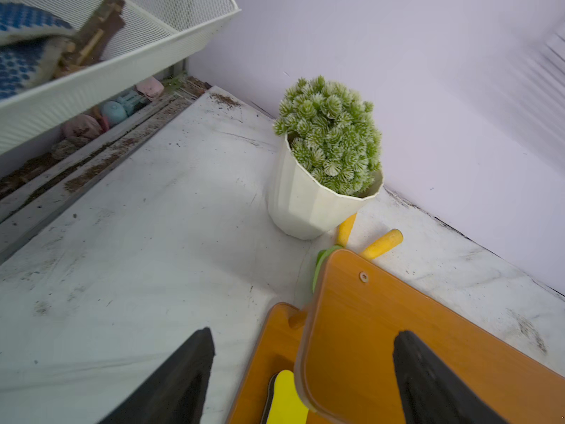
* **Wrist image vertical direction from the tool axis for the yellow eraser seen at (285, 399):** down
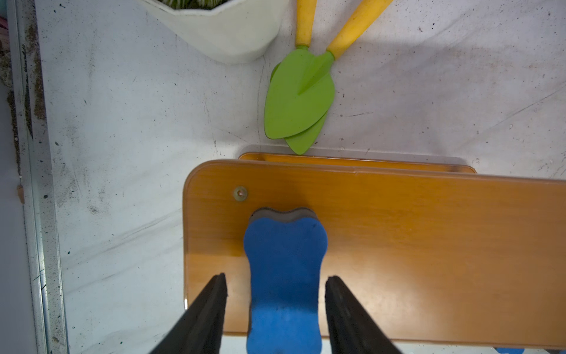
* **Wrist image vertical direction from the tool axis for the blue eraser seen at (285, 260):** up
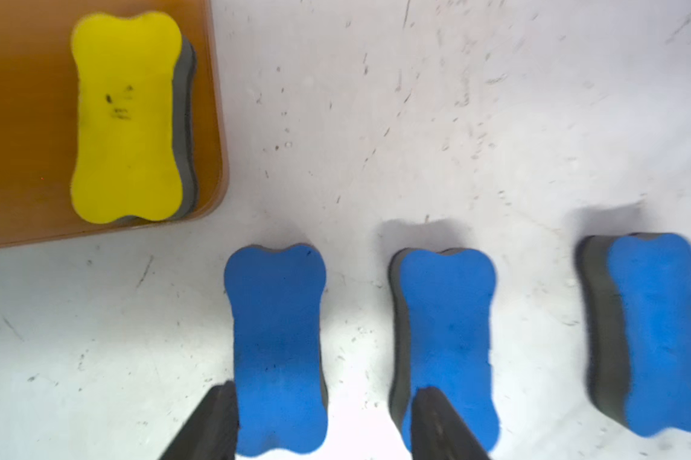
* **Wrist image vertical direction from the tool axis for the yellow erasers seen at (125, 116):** up
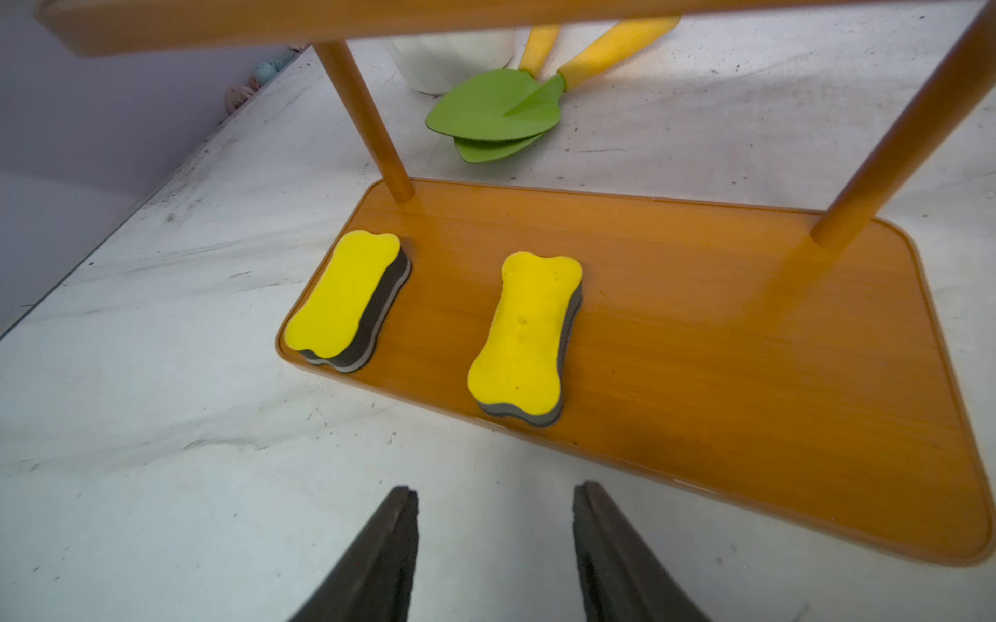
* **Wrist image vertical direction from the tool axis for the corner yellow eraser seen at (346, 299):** up
